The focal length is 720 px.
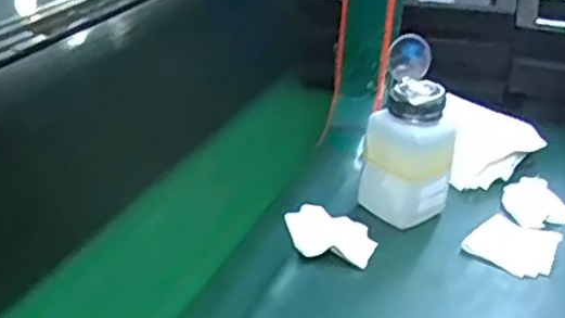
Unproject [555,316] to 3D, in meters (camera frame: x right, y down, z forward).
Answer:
(0.177, 0.102, 0.471)

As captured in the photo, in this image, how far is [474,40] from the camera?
2.365 feet

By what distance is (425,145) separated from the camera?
20.15 inches

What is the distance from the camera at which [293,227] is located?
1.720ft

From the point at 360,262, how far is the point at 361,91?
19.2cm

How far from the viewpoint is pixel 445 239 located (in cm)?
53.0

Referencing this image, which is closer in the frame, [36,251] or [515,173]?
[515,173]

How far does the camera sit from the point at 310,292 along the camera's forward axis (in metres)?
0.474

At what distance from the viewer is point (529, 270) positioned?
0.502m

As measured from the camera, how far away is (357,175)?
586mm

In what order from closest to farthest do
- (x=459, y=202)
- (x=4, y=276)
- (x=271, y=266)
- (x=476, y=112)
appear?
(x=271, y=266) → (x=459, y=202) → (x=476, y=112) → (x=4, y=276)

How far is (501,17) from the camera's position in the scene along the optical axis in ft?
2.340

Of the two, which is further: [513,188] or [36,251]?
[36,251]

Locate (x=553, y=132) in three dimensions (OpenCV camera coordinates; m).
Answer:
(0.247, -0.024, 0.664)

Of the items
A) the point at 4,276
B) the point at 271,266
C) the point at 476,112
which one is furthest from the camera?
the point at 4,276

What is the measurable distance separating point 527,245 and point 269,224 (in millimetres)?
185

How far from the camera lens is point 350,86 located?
2.113 feet

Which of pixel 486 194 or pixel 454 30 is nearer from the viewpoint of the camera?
pixel 486 194

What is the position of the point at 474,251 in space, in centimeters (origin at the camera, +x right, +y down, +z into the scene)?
(13.6, 6.5, 51.4)

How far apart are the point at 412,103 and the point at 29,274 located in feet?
1.718

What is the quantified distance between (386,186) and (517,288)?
0.121 m

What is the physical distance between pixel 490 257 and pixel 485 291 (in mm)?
33

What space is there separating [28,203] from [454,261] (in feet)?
1.792
